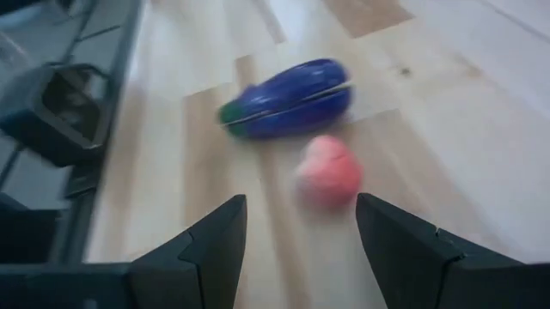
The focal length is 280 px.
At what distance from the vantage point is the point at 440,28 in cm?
18.2

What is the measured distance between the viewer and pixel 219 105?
0.189 m

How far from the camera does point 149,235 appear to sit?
0.140 meters

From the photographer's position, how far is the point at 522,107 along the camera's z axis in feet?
0.438

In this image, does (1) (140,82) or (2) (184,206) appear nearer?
(2) (184,206)

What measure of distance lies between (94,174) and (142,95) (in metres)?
0.077

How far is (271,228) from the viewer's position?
0.127 metres

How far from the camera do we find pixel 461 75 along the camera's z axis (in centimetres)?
15.4

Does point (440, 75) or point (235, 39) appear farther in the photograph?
point (235, 39)

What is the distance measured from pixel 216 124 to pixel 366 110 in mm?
91

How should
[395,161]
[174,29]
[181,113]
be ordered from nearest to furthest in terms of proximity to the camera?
[395,161], [181,113], [174,29]

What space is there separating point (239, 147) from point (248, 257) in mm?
64

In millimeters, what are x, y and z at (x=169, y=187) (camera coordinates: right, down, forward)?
(-60, 18, 156)

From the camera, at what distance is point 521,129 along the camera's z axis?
0.416 feet

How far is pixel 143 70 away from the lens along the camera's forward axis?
0.798ft

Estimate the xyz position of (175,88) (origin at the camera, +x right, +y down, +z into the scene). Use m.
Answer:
(-0.077, -0.052, 0.214)

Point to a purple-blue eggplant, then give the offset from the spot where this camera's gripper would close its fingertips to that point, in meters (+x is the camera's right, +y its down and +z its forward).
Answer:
[288,97], offset (-0.005, -0.048, 0.030)

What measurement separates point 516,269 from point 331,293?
0.074 meters
